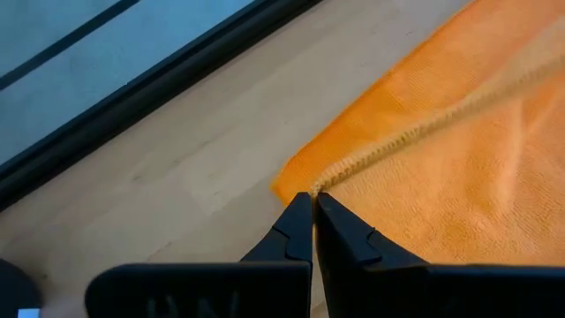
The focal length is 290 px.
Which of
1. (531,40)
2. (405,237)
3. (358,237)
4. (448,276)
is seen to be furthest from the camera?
(531,40)

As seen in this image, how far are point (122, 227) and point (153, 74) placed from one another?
4.70 inches

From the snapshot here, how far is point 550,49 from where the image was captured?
0.655ft

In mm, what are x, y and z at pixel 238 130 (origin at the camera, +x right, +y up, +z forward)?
(-35, 24, 219)

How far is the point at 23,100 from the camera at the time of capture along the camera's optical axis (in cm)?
87.0

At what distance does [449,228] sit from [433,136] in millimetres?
60

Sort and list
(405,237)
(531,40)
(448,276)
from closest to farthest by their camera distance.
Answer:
(448,276)
(405,237)
(531,40)

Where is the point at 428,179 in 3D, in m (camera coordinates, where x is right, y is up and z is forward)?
(0.092, -0.011, 0.183)

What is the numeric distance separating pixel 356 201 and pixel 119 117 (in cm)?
19.1

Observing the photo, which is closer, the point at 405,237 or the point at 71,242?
the point at 405,237

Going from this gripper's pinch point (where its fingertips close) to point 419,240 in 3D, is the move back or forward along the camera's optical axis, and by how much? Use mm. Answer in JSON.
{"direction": "forward", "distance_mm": 66}

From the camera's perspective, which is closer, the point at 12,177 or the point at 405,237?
the point at 405,237

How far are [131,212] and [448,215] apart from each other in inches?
8.58

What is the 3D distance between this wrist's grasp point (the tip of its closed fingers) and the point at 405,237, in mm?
98

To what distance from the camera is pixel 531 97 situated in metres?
0.19

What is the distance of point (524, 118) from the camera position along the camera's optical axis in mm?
188

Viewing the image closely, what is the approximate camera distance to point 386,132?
194mm

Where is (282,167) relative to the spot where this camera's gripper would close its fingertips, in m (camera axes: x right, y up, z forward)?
(-0.012, 0.015, 0.096)

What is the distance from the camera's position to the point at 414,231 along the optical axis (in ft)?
0.58

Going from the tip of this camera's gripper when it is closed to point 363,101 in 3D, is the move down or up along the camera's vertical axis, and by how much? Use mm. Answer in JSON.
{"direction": "up", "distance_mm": 63}

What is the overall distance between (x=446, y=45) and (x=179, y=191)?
0.741ft

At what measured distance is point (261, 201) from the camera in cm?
20.2

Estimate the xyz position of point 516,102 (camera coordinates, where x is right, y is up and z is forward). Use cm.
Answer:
(15.6, 4.0, 19.1)

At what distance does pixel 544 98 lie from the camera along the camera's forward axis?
0.624 ft

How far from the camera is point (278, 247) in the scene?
2.58 inches

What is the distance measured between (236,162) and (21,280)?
0.532ft

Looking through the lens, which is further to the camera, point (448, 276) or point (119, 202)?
point (119, 202)
